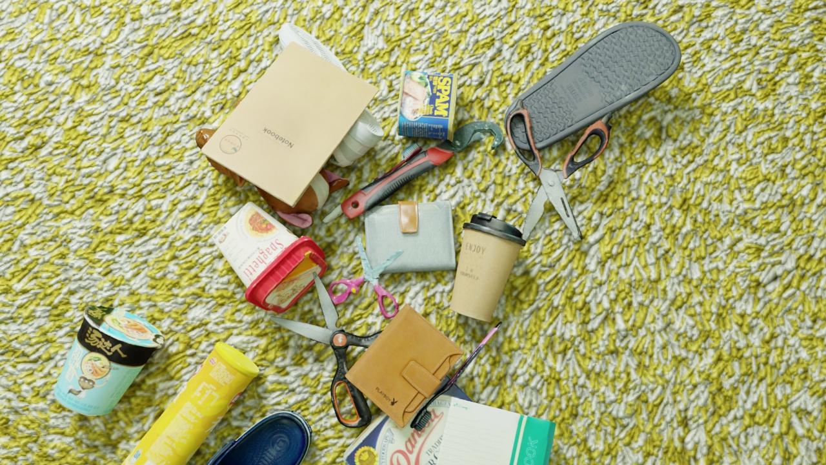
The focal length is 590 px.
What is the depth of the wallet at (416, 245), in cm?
86.6
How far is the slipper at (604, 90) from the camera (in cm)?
89.2
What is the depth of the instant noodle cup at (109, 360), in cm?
80.0
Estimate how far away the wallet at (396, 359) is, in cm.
80.1
